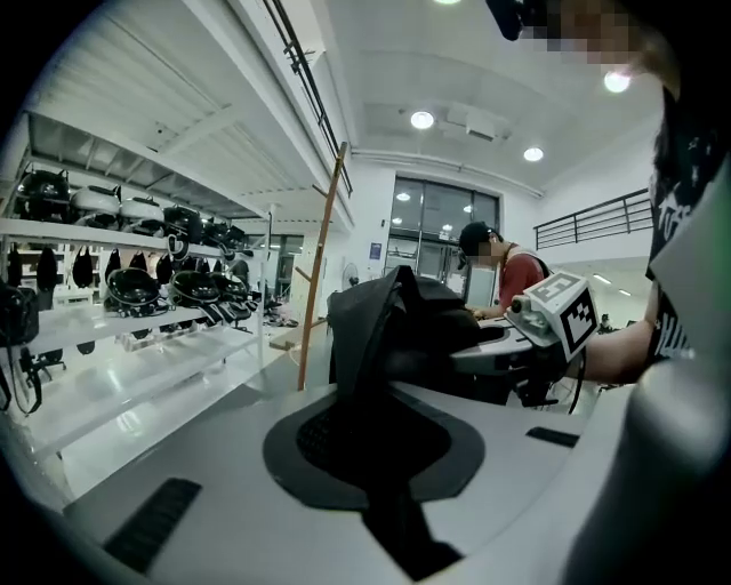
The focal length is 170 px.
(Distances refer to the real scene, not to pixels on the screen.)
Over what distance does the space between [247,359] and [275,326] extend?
2138mm

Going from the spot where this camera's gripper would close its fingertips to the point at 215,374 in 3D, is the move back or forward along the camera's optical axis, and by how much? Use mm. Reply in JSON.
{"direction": "forward", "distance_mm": 1309}

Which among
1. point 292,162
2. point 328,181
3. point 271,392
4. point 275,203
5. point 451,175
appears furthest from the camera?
point 451,175

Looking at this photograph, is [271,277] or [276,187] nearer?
[276,187]

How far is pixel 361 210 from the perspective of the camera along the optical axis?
15.096ft

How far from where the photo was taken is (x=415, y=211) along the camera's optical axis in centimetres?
469.6

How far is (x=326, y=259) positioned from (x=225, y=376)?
352.8 cm

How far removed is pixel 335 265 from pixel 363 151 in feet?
11.357

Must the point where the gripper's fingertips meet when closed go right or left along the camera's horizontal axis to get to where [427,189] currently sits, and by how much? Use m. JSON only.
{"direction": "right", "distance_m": 1.959}

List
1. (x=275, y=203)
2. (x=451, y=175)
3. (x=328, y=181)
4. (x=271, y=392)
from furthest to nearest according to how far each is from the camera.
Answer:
1. (x=451, y=175)
2. (x=275, y=203)
3. (x=328, y=181)
4. (x=271, y=392)

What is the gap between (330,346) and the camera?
2.619 m

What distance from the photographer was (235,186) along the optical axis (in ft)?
8.661

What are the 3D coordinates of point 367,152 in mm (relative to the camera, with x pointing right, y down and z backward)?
(106, -4076, -4127)

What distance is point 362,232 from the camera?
182.67 inches

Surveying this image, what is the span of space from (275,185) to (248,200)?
4.091 feet

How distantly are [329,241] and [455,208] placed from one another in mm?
3921

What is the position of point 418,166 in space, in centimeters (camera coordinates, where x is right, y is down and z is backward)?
(163.4, -380.4, -429.4)

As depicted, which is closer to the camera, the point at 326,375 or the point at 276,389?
the point at 276,389

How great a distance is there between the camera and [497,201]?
4.309 meters

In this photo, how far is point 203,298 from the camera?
3.143ft

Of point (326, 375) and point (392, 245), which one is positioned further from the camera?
point (392, 245)

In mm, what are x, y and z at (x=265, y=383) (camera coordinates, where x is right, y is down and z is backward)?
(-953, 870, -1436)

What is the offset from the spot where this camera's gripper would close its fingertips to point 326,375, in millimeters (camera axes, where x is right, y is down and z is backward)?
(-427, 859, -1694)

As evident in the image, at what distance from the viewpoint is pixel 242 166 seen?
2009mm

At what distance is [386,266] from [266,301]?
136.41 inches

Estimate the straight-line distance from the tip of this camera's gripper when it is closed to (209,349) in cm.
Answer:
171.3

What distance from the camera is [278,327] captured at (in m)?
3.868
